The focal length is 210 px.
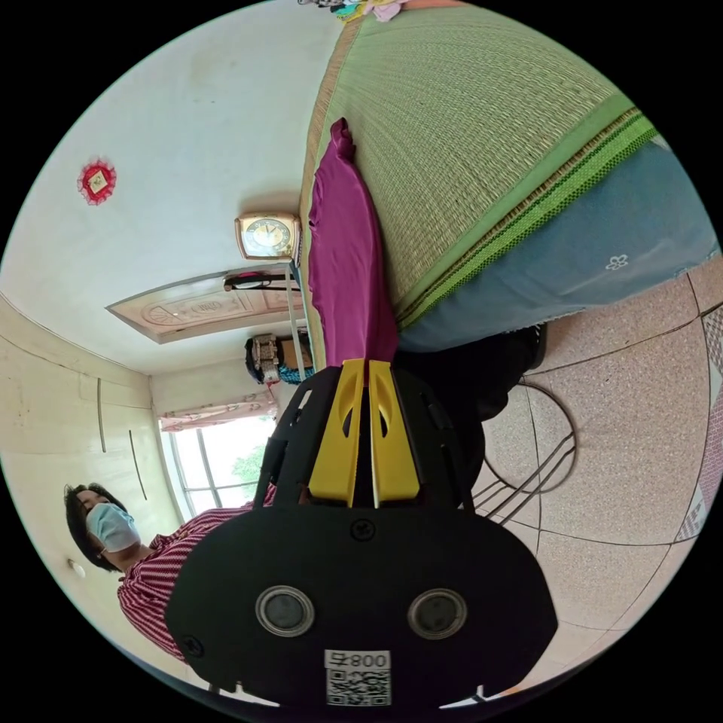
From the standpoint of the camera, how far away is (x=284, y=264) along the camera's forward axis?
1330mm

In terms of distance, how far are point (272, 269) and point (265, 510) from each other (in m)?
1.675

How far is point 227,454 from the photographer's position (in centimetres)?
291.1

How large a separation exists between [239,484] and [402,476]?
407.3 cm

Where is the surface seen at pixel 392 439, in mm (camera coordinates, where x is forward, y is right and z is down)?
(76, 11, 27)

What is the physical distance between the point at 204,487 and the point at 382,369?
4.350m

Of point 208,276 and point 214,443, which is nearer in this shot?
point 208,276

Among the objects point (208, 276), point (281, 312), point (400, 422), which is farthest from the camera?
point (281, 312)

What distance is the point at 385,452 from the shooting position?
7.2cm

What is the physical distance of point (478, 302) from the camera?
0.574ft

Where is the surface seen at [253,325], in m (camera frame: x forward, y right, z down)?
(2.177, -1.265, -0.479)

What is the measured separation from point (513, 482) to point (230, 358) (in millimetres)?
3561

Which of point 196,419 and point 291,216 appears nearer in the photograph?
point 291,216

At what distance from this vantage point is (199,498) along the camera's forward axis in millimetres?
2614

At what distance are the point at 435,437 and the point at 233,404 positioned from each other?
336.5 centimetres

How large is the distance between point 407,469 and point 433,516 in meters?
0.020

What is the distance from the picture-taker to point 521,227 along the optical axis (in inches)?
3.64

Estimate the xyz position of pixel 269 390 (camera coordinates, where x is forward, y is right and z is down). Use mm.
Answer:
(3011, -1453, 348)

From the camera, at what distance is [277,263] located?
1322 millimetres

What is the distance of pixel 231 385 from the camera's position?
9.470 ft

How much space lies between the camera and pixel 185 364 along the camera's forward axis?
2.543m

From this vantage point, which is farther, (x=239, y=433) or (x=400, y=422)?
(x=239, y=433)

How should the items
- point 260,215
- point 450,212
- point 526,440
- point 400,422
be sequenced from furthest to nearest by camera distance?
point 260,215 > point 526,440 > point 450,212 > point 400,422
